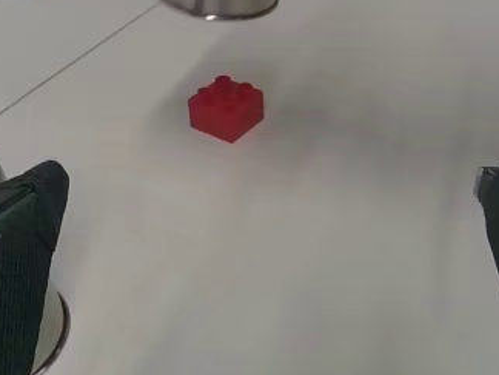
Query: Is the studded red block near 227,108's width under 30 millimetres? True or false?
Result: false
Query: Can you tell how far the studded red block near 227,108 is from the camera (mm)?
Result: 336 millimetres
